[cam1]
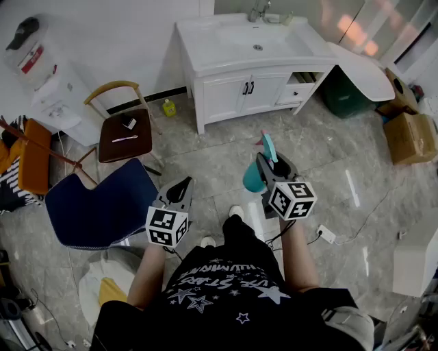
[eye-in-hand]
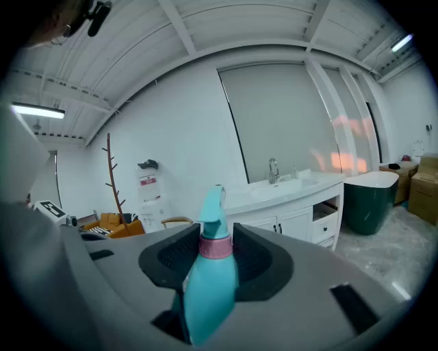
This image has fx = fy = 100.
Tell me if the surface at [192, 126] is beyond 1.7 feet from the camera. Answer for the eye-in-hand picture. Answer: yes
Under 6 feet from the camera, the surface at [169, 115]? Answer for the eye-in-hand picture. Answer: yes
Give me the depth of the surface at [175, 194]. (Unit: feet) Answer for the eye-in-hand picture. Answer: approx. 4.2 feet
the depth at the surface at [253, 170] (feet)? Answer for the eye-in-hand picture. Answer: approx. 4.1 feet
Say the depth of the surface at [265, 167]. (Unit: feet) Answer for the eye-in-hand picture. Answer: approx. 4.0 feet
